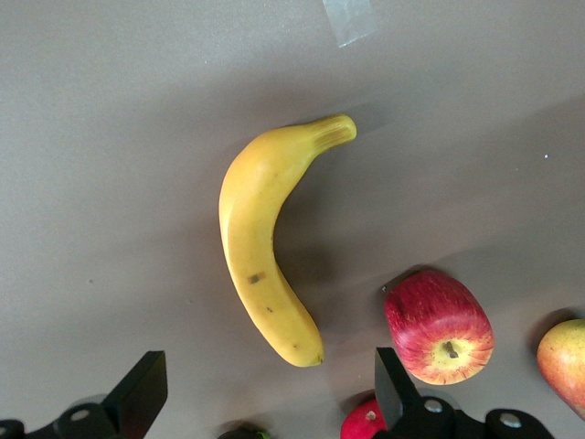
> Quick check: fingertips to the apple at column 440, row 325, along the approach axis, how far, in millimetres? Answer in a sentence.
The apple at column 440, row 325 lies ahead of the gripper tips, along the gripper axis, by 56 millimetres.
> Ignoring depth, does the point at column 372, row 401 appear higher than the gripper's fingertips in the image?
No.
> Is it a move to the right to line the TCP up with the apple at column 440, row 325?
yes
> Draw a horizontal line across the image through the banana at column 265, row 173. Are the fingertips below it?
Yes.
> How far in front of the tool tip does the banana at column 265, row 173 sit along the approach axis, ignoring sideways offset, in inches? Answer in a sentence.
The forward distance from the fingertips along the approach axis to the banana at column 265, row 173 is 1.7 inches.
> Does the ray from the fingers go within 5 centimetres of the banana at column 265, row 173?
no
